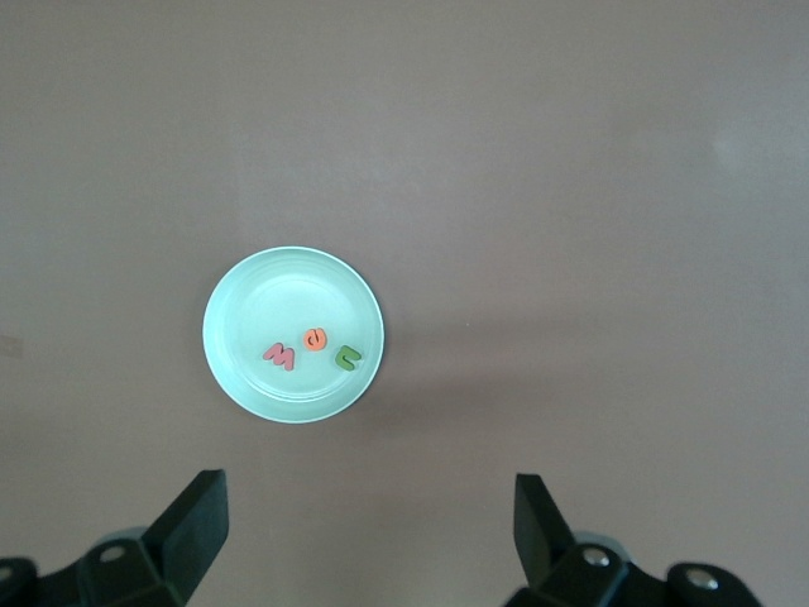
**What's the remaining forward stroke to the blue plate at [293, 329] in m? Reply in plain English.**
0.398 metres ahead.

**Left/right offset of the blue plate with respect to the end effector in m? Reply in plain English.**
0.116 metres to the left, roughly.

